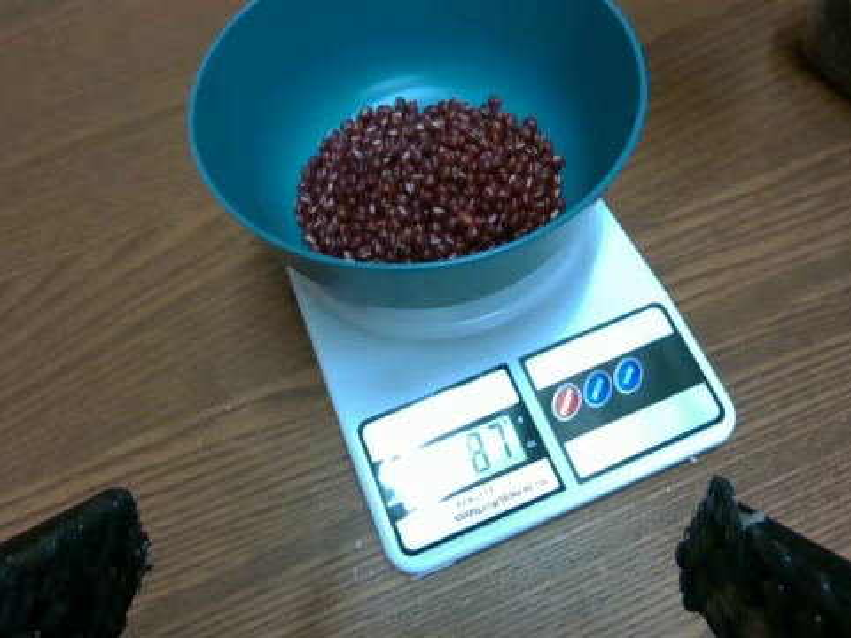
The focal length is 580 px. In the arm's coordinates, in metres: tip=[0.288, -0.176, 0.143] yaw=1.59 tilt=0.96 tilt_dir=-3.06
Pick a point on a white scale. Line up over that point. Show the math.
White scale: pixel (523, 397)
Spot straight below the gripper: (451, 587)
Offset right in the picture ≈ 0.031 m
Offset up in the picture ≈ 0.070 m
Picture right, in the arm's axes = (cos(yaw), sin(yaw)) = (cos(1.59), sin(1.59)) = (-0.019, 1.000)
Picture up, in the arm's axes = (-sin(yaw), cos(yaw)) = (-1.000, -0.019)
Move = offset right × picture right + offset up × picture up = 0.031 × (-0.019, 1.000) + 0.070 × (-1.000, -0.019) = (-0.071, 0.030) m
New position = tip + move = (0.288, -0.176) + (-0.071, 0.030) = (0.217, -0.146) m
Distance to move = √((-0.071)² + 0.030²) = 0.077 m
Lined up before moving (within 0.02 m)? 0.077 ≥ 0.02, so no
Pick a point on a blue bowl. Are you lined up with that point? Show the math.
Blue bowl: pixel (311, 59)
Spot straight below the gripper: (451, 587)
Offset right in the picture ≈ -0.060 m
Offset up in the picture ≈ 0.215 m
Picture right, in the arm's axes = (cos(yaw), sin(yaw)) = (cos(1.59), sin(1.59)) = (-0.019, 1.000)
Picture up, in the arm's axes = (-sin(yaw), cos(yaw)) = (-1.000, -0.019)
Move = offset right × picture right + offset up × picture up = -0.060 × (-0.019, 1.000) + 0.215 × (-1.000, -0.019) = (-0.214, -0.064) m
New position = tip + move = (0.288, -0.176) + (-0.214, -0.064) = (0.074, -0.240) m
Distance to move = √((-0.214)² + (-0.064)²) = 0.223 m
Lined up (within 0.02 m)? 0.223 ≥ 0.02, so no
